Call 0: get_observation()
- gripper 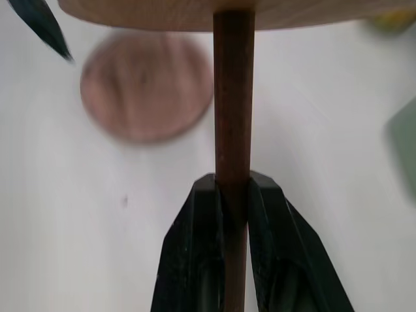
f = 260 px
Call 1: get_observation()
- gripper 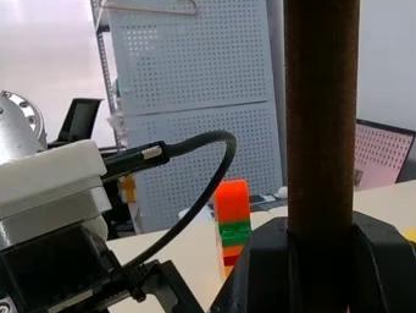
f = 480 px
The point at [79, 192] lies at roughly 7.1in from the camera.
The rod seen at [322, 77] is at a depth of 3.1in.
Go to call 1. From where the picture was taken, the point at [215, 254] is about 21.5in away.
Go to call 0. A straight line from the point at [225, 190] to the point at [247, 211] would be 0.4in long.
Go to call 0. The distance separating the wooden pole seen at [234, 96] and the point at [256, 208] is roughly 1.4in.
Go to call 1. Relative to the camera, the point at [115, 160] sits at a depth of 7.9in.
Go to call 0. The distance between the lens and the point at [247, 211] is 3.5in.
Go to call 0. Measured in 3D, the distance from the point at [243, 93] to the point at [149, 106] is 7.5in.
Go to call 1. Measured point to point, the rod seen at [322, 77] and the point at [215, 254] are 19.1in apart.
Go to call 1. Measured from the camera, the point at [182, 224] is 10.3in away.
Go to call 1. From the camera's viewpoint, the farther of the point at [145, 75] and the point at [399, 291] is the point at [145, 75].
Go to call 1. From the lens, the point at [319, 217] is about 3.2in away.
